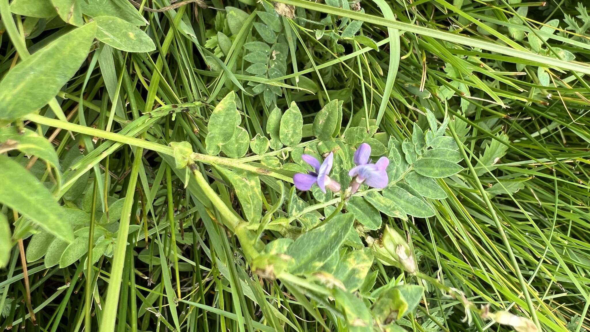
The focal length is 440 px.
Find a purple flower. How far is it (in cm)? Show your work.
Location: (368, 169)
Endpoints: (359, 146), (376, 187)
Apparent span = √((376 − 359)² + (187 − 146)²) = 44 px
Real span ≈ 1.4 cm
Distance = focal length × real span / apparent span = 440 × 1.4 / 44 = 14.0 cm
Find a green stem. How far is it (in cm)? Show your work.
Location: (100, 134)
Endpoints: (26, 116), (172, 150)
Apparent span = √((172 − 26)² + (150 − 116)²) = 150 px
Real span ≈ 5.1 cm
Distance = focal length × real span / apparent span = 440 × 5.1 / 150 = 15.0 cm
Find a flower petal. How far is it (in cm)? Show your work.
Location: (324, 171)
Endpoints: (320, 188), (330, 152)
Apparent span = √((330 − 320)² + (188 − 152)²) = 37 px
Real span ≈ 1.2 cm
Distance = focal length × real span / apparent span = 440 × 1.2 / 37 = 14.3 cm
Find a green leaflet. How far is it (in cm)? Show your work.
Location: (318, 244)
Endpoints: (290, 270), (352, 215)
Apparent span = √((352 − 290)² + (270 − 215)²) = 83 px
Real span ≈ 2.3 cm
Distance = focal length × real span / apparent span = 440 × 2.3 / 83 = 12.2 cm
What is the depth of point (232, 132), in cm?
15.9
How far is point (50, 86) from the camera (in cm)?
12.9
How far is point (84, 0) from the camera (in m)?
0.164
